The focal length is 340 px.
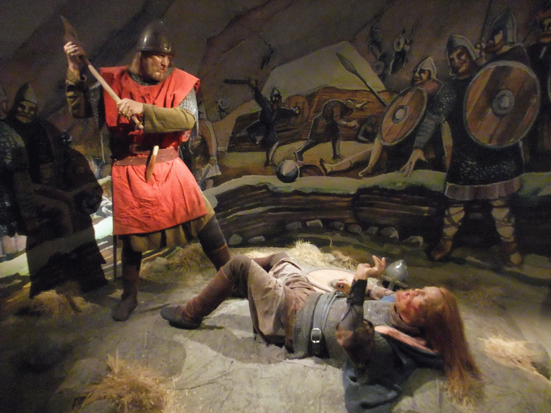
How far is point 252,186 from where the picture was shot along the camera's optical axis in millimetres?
4594

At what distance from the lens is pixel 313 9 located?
383 centimetres

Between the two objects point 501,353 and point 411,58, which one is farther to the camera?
point 411,58

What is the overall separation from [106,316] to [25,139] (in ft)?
5.21

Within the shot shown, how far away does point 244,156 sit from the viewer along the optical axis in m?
4.46

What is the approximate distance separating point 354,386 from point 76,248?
2.76m

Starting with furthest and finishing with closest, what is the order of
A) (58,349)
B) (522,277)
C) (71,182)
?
(522,277) > (71,182) > (58,349)

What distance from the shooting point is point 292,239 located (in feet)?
15.8

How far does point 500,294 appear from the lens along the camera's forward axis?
3.68m

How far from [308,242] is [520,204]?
247 centimetres

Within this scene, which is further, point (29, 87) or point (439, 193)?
point (439, 193)

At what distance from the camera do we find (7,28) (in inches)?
95.0

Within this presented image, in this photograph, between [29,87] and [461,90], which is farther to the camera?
[461,90]

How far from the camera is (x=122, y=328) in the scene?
2.64 meters

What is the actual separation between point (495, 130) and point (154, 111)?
343cm

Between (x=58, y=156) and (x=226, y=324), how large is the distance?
2067 mm

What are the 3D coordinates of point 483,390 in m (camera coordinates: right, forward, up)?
(1.19, 1.93, -1.05)

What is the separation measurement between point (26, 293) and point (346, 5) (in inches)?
171

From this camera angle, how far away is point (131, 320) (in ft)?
9.00

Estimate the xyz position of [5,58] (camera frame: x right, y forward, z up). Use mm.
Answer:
(-1972, 2479, 1080)

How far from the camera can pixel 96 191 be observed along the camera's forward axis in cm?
333

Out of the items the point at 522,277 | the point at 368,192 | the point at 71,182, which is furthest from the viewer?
the point at 368,192

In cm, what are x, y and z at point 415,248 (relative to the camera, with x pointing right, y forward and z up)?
(177, 431, -54)
